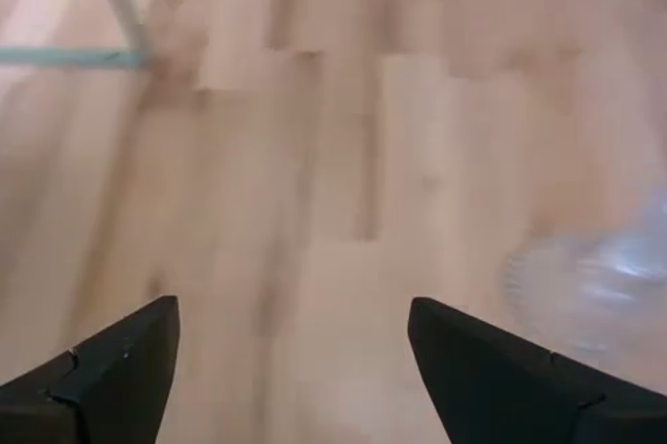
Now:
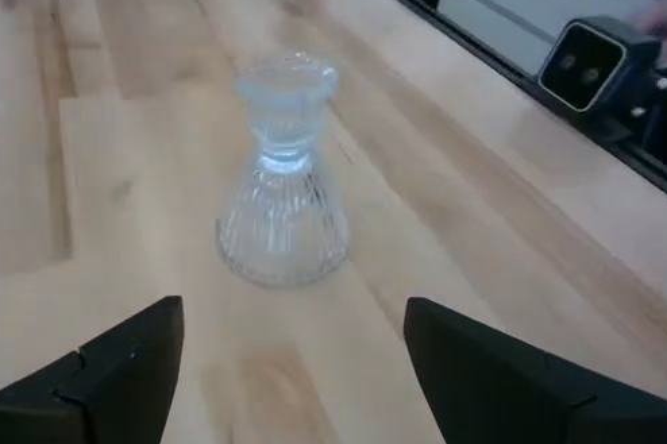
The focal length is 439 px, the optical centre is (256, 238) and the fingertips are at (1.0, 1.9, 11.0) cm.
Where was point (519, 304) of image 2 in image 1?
out of view
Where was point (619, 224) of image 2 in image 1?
out of view
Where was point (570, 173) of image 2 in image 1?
out of view
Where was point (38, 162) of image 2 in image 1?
[356, 122]
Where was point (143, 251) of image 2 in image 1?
[437, 257]
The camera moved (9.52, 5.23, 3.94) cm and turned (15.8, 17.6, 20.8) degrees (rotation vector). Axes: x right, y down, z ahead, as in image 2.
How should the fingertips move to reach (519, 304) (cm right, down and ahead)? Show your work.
In image 1: out of view, so can't triangulate
Depth by eye ~ 20.2 cm
Right of the camera = (x - centre x) * depth / focal length = (519 - 256) * 20.2 / 439 = 12.1 cm
Down from the camera = (y - centre y) * depth / focal length = (304 - 238) * 20.2 / 439 = 3.0 cm
Offset = (right, down, depth) - fingertips = (12.1, 3.0, 20.2) - (1.0, 1.9, 11.0) = (11.1, 1.1, 9.2) cm
Between the fingers? no
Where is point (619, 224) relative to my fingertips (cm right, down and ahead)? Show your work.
In image 1: out of view, so can't triangulate
Depth by eye ~ 23.2 cm
Right of the camera ~ 19.5 cm
Down from the camera ~ -0.8 cm
Offset = (right, down, depth) - fingertips = (19.5, -0.8, 23.2) - (1.0, 1.9, 11.0) = (18.5, -2.7, 12.2) cm
Between the fingers? no
